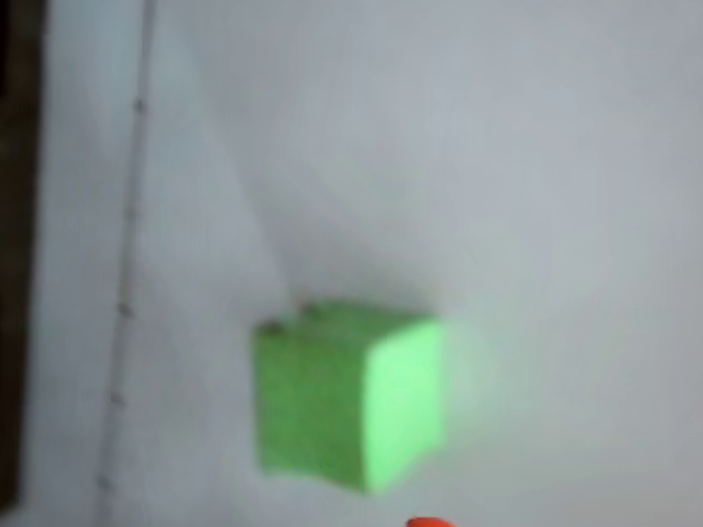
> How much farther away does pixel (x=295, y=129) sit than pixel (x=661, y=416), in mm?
38 millimetres
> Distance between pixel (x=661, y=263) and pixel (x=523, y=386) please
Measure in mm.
45 millimetres
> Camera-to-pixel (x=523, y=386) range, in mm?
163 millimetres
